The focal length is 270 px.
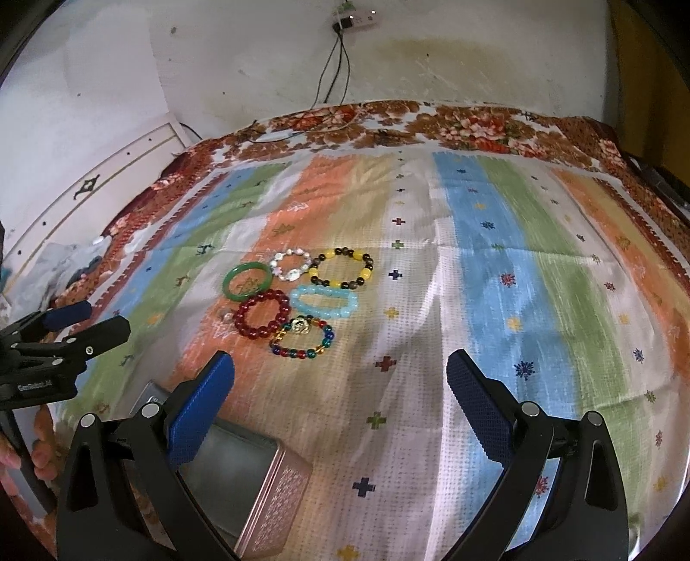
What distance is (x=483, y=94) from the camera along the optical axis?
71.9 centimetres

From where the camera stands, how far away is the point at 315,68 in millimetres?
781

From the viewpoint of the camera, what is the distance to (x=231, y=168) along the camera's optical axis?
76.6 centimetres

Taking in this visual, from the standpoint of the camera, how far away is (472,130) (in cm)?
67.3

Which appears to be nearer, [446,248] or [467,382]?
[467,382]

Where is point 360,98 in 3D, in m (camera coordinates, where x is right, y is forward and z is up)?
(0.063, 0.856, 0.721)

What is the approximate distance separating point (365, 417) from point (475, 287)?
189 millimetres

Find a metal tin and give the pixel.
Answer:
[242, 470]

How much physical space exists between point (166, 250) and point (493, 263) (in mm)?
588

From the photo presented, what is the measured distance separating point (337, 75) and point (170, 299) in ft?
3.18

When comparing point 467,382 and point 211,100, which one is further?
point 211,100

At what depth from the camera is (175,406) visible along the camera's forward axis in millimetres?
65

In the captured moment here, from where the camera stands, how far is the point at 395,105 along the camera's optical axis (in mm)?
800

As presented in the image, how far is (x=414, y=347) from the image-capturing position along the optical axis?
0.24 meters

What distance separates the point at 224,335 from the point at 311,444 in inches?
6.66

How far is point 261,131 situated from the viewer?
92.9 centimetres

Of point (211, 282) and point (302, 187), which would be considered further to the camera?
point (302, 187)

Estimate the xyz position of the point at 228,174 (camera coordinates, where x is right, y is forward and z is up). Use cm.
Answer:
(-36.8, 73.6, 34.3)
